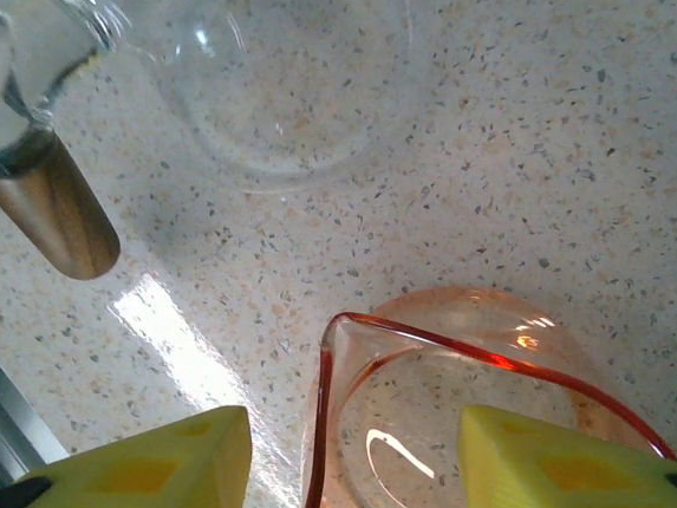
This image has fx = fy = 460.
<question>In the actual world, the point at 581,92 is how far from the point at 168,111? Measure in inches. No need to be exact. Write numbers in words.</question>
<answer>seven inches</answer>
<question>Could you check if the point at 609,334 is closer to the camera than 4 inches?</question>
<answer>no</answer>
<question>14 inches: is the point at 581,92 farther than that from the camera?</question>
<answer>no</answer>
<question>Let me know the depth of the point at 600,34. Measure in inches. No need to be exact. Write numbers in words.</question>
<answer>seven inches</answer>
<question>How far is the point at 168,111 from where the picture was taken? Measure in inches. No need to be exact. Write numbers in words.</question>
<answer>eight inches</answer>
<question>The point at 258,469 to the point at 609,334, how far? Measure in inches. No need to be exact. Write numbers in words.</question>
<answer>five inches</answer>
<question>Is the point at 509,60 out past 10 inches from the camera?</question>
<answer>no</answer>
